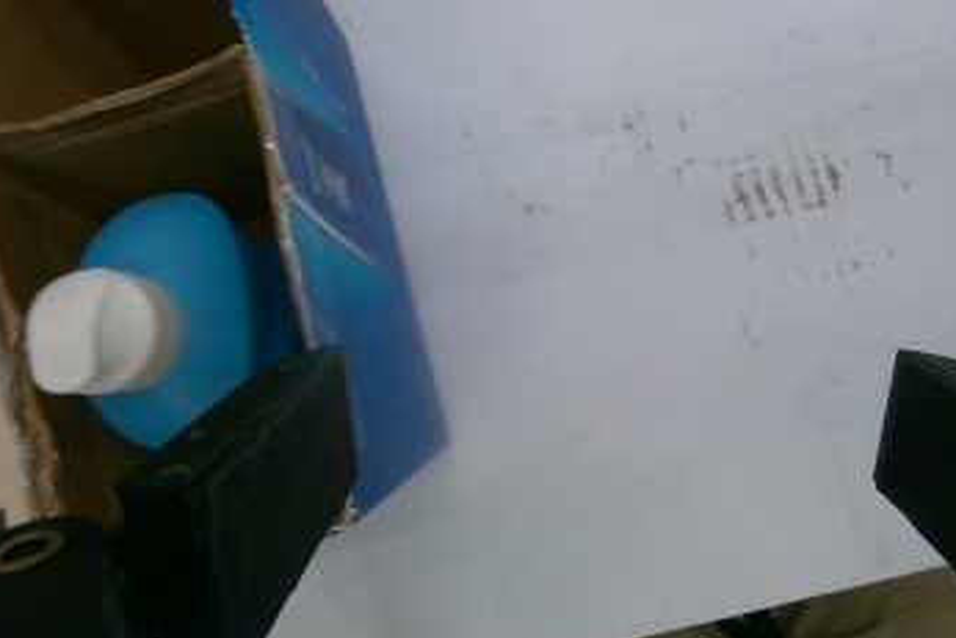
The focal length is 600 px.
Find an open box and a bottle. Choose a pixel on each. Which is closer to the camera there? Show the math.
Open box: pixel (335, 208), depth ~ 23.7 cm
Bottle: pixel (147, 324), depth ~ 15.6 cm
Comparison: 15.6 < 23.7
Closer: bottle
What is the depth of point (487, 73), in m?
0.35
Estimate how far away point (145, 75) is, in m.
0.30
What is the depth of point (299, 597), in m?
0.34
